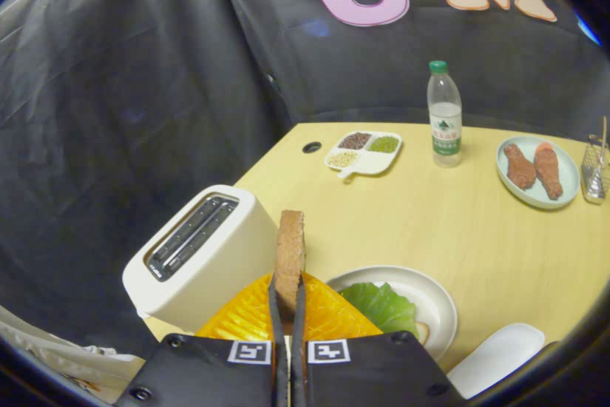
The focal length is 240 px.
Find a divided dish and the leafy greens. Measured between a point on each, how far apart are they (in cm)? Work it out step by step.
Divided dish: pixel (365, 155), depth ~ 51.4 cm
Leafy greens: pixel (381, 305), depth ~ 24.0 cm
Difference in the image plane ~ 24.5 cm
Depth difference = 51.4 - 24.0 = 27.4 cm
Straight-line distance = sqrt(difference in the image plane**2 + depth difference**2) = sqrt(24.5**2 + 27.4**2) = 36.8 cm
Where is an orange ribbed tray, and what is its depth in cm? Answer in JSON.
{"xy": [254, 316], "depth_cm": 9.0}
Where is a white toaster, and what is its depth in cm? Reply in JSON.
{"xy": [199, 257], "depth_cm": 23.0}
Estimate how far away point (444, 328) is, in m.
0.19
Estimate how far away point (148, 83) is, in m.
0.65
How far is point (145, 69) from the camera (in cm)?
62.4
